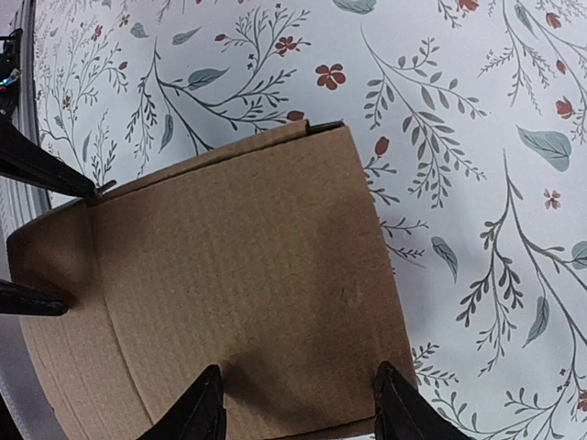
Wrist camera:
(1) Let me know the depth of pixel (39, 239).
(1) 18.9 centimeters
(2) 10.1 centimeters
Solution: 2
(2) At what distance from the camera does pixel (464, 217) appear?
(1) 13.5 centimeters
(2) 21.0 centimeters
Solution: 1
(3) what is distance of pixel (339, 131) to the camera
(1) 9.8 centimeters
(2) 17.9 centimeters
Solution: 1
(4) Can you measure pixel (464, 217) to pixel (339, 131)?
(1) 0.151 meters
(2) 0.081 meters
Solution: 2
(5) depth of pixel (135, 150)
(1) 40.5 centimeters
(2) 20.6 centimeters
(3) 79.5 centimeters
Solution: 2
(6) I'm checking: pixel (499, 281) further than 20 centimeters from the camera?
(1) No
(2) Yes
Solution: 1
